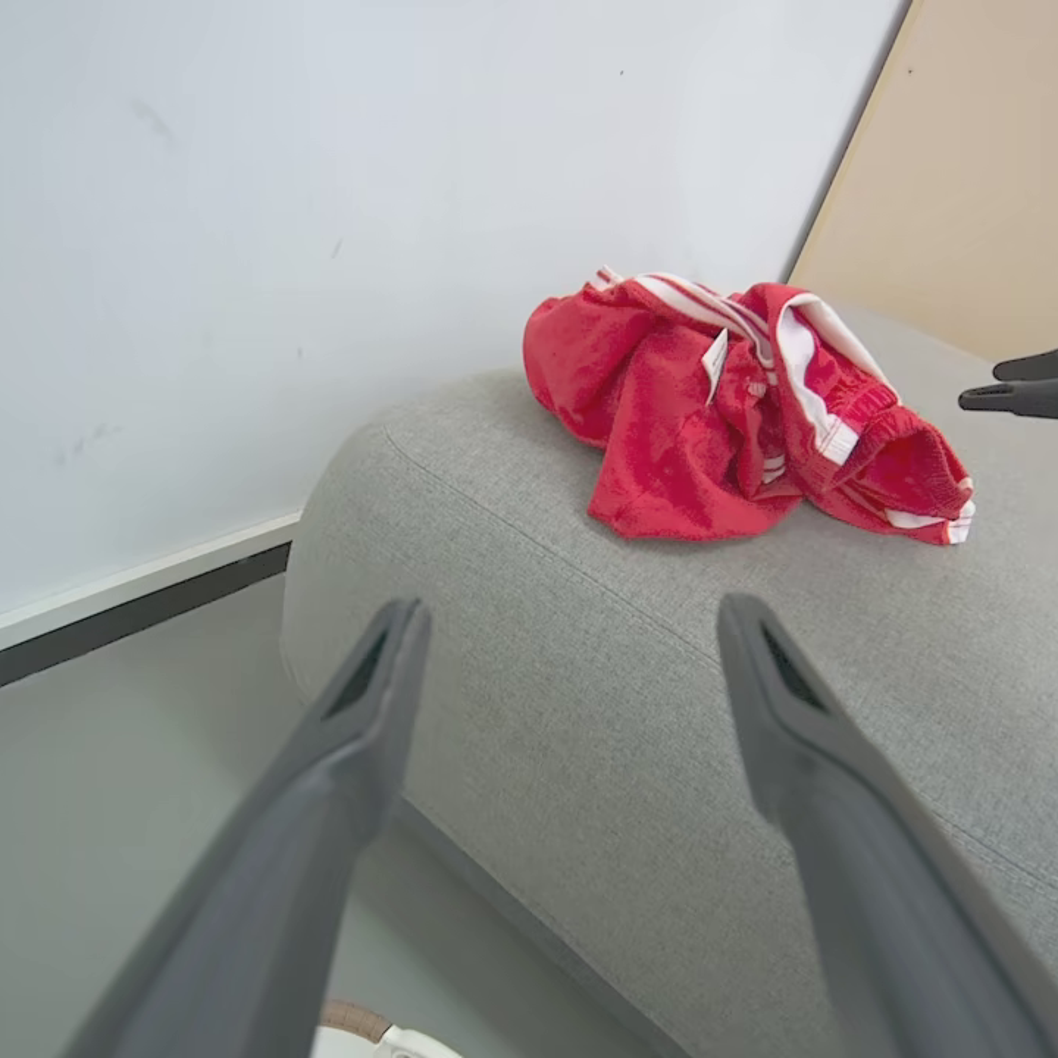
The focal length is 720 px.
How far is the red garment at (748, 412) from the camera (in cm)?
38.9
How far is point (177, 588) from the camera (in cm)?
69.2
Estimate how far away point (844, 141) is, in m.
1.40
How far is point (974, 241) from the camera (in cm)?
123.9
